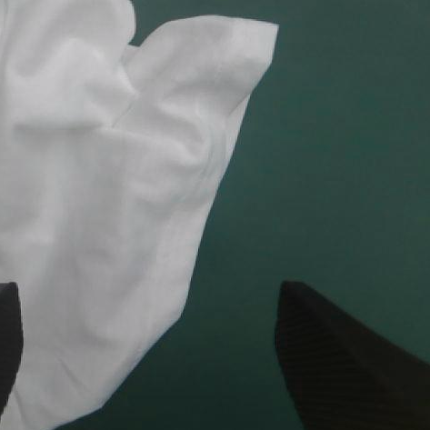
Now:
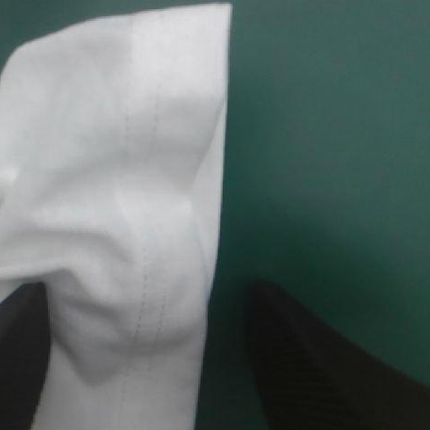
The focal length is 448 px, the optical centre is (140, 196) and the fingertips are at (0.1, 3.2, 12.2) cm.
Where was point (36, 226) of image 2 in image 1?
[158, 111]
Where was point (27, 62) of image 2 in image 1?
[170, 29]
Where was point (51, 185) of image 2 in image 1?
[171, 91]
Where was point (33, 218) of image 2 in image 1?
[157, 106]
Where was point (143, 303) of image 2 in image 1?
[202, 168]
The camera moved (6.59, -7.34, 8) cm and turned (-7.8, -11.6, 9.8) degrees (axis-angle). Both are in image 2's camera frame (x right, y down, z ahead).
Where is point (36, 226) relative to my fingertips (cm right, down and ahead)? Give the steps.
Same point in image 1: (158, 111)
Lens distortion: small
With the camera's turn undone = (158, 111) rotated by (7.8, 11.6, -9.8) degrees = (232, 33)
Disparity in x = 232 − 36 = 196 px
Pixels from centre = 232 − 140 = 92 px
Depth = (focal length × move right − pixels from centre × move ahead) ÷ disparity = (448 × 6.59 − 92 × 8) ÷ 196 = (2952.32 − 736) ÷ 196 = 2216.32 ÷ 196 = 11.3 cm
Right of the camera = (x − centre x) × depth ÷ focal length = (36 − 140) × 11.3 ÷ 448 = -2.6 cm
Down from the camera = (y − centre y) × depth ÷ focal length = (226 − 196) × 11.3 ÷ 448 = 0.8 cm
From the fingertips = (right, down, depth) − fingertips = (-2.6, 0.8, 11.3) − (0.1, 3.2, 12.2) = (-2.7, -2.4, -0.9) cm
Between the fingers? no
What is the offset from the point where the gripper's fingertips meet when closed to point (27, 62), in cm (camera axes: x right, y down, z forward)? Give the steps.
Same point in image 1: (170, 29)
Lens distortion: small
With the camera's turn undone = (170, 29) rotated by (7.8, 11.6, -9.8) degrees = (231, -62)
Disparity in x = 231 − 27 = 204 px
Pixels from centre = 231 − 140 = 91 px
Depth = (focal length × move right − pixels from centre × move ahead) ÷ disparity = (448 × 6.59 − 91 × 8) ÷ 204 = (2952.32 − 728) ÷ 204 = 2224.32 ÷ 204 = 10.9 cm
Right of the camera = (x − centre x) × depth ÷ focal length = (27 − 140) × 10.9 ÷ 448 = -2.7 cm
Down from the camera = (y − centre y) × depth ÷ focal length = (62 − 196) × 10.9 ÷ 448 = -3.3 cm
From the fingertips = (right, down, depth) − fingertips = (-2.7, -3.3, 10.9) − (0.1, 3.2, 12.2) = (-2.8, -6.5, -1.3) cm
Between the fingers? no
